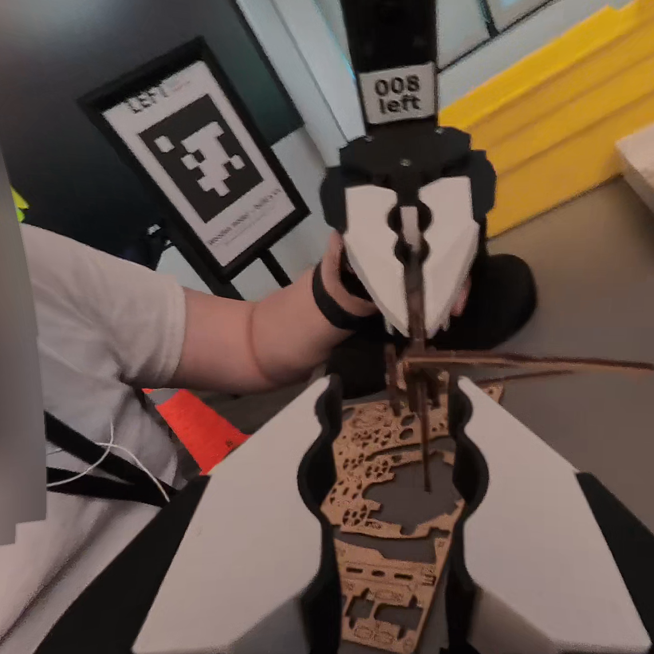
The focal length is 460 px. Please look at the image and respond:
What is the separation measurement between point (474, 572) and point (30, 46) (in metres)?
1.78

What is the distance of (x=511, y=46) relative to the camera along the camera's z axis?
8.136 feet

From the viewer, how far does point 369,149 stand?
10.86 inches

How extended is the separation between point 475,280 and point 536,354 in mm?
106

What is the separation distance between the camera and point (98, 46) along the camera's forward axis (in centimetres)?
146.9

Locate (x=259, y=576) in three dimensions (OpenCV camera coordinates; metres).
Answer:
(-0.010, 0.040, 0.068)

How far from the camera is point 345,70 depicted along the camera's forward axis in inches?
109.21

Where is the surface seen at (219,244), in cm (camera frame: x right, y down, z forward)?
(-17.6, -12.7, 89.9)

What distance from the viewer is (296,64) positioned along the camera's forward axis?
9.227 feet

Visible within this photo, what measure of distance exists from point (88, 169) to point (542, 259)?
155.2cm

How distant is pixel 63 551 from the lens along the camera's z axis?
1.016 feet

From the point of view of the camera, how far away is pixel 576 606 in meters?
0.06

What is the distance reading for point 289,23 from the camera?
2.75 metres

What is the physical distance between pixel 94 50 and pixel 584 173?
1429mm

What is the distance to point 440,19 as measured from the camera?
2.59 metres

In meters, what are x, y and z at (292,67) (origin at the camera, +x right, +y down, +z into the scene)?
(-0.128, -1.305, 2.820)

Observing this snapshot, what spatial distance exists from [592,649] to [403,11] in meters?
0.27
